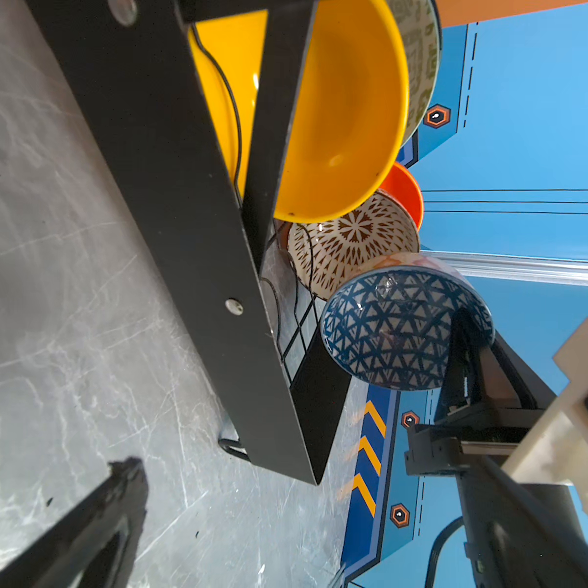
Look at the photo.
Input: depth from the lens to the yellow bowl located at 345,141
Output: It's 18.0cm away.
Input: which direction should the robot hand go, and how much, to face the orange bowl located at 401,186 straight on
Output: Move 9.4cm right and 2.6cm up to align with the orange bowl located at 401,186.
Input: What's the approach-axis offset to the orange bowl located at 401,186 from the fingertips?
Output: Looks like 26.9cm.
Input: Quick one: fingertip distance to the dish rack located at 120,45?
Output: Distance is 12.5cm.
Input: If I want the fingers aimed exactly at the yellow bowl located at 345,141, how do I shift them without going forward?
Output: Go 2.2cm right and 7.4cm up.
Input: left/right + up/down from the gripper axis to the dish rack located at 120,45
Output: Aligning the claw with the dish rack located at 120,45 in the tool frame takes 5.1cm left and 10.3cm up.
